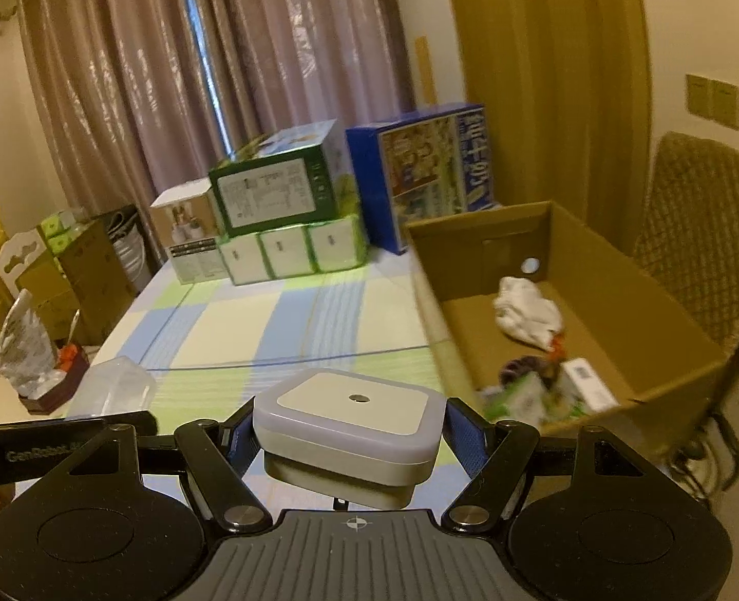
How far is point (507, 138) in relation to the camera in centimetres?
75.7

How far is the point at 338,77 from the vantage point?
4.523 feet

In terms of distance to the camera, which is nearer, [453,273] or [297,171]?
[453,273]

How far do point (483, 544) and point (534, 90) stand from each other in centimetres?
88.1

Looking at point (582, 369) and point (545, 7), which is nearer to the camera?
point (582, 369)

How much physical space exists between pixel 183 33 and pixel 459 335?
5.356 ft

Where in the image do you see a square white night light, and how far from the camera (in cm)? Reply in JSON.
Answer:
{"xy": [349, 414], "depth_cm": 10.6}

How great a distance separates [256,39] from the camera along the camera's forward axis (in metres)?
1.257

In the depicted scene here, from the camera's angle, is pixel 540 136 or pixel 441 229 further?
pixel 540 136

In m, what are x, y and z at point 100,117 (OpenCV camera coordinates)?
(-1.255, -0.881, 1.347)

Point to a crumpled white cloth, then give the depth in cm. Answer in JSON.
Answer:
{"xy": [529, 314], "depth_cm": 43.7}

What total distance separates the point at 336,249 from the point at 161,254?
1431 mm

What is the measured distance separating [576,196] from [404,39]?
0.955 meters

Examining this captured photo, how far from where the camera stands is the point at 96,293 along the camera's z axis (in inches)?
46.69

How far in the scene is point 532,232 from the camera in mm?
496

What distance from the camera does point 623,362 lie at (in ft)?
1.203

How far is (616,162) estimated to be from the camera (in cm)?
78.2

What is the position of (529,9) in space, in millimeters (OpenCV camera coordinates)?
(343, -614, 589)

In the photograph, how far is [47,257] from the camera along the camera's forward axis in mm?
1066

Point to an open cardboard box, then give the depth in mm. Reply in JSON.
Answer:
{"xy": [608, 326], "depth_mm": 393}
